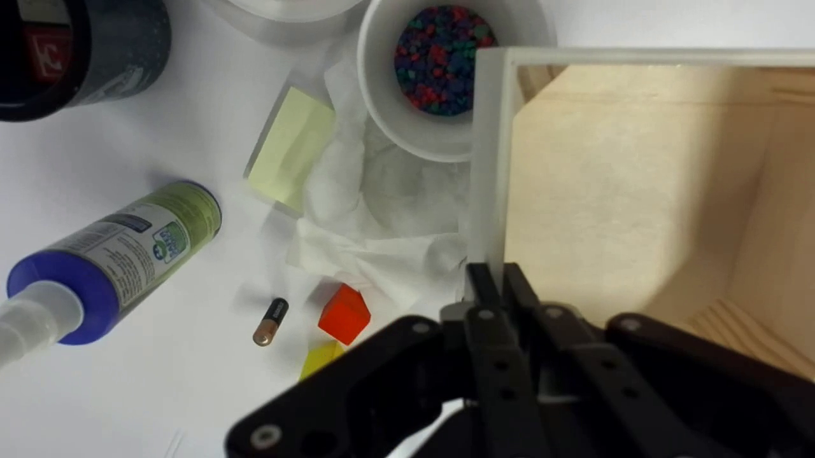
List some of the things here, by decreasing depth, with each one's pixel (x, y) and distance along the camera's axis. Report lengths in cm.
red block: [346, 313]; 33.9 cm
battery: [266, 331]; 32.5 cm
yellow sticky note pad: [302, 126]; 31.0 cm
white tissue: [381, 219]; 30.4 cm
black mug: [58, 55]; 26.3 cm
red block: [49, 48]; 26.2 cm
white bowl: [512, 22]; 23.7 cm
wooden box: [677, 188]; 21.6 cm
blue spray bottle: [74, 290]; 21.2 cm

